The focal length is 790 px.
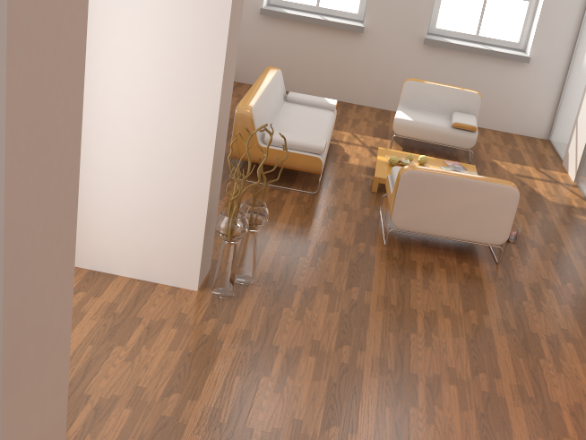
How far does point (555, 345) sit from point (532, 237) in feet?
6.38

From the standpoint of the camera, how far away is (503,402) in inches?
170

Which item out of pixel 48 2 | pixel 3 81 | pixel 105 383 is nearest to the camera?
pixel 3 81

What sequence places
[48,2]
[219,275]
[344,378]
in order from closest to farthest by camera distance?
[48,2] < [344,378] < [219,275]

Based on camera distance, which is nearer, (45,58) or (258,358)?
(45,58)

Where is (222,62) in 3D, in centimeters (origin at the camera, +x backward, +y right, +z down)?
(-445, -39, -88)

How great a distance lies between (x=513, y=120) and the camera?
10.2 metres

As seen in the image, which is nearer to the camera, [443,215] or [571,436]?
[571,436]

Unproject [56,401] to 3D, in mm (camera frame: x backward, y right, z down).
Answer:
(-2703, -800, 614)

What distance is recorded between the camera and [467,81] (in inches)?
399

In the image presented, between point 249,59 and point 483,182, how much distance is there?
532 centimetres

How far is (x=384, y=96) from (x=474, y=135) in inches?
84.1

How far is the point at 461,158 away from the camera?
28.9 ft

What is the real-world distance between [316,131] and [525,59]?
12.3 ft

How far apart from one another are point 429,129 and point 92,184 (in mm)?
4650

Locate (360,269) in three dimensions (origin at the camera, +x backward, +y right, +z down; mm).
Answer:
(-5656, 483, 352)

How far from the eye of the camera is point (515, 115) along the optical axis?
1021 cm

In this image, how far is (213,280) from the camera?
498 cm

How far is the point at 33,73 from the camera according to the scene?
80.2 inches

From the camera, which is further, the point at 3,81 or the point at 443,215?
the point at 443,215

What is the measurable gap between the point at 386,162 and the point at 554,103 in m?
3.56

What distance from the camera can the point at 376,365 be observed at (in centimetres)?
449

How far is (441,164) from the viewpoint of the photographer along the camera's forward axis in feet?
25.9
